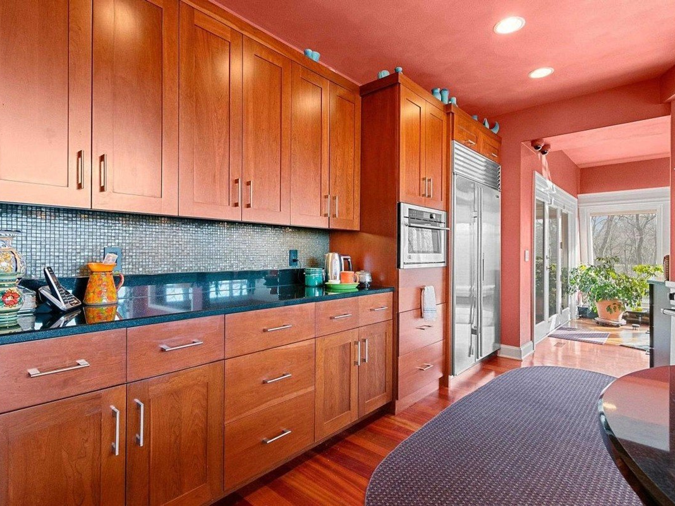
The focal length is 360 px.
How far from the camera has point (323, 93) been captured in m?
2.49

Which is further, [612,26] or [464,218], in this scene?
[464,218]

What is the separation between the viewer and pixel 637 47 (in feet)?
8.83

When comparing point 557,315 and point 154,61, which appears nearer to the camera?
point 154,61

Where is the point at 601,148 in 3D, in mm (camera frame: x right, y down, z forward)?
(3684, -1455, 5025)

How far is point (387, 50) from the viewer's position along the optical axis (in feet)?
9.01

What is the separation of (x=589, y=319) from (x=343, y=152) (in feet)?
18.9

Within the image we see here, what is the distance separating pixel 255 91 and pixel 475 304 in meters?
2.66

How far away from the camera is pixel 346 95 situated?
2671mm

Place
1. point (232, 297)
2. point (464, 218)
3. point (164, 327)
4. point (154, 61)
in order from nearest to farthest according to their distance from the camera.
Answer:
point (164, 327) → point (154, 61) → point (232, 297) → point (464, 218)

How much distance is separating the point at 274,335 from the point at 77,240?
41.1 inches

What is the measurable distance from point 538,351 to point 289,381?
139 inches

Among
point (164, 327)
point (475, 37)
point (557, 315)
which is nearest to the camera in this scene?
point (164, 327)

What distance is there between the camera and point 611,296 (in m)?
5.49

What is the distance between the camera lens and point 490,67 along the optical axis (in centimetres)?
301

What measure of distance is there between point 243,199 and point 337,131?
963 millimetres

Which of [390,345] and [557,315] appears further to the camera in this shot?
[557,315]

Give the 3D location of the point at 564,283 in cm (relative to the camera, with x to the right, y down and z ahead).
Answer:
(365, 50, 578)

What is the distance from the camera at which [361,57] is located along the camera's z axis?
9.40 ft

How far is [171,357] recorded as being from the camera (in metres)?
1.44

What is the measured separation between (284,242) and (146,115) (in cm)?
125

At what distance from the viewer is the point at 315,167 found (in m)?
2.44

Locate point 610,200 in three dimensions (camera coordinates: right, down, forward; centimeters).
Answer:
(453, -87, 598)
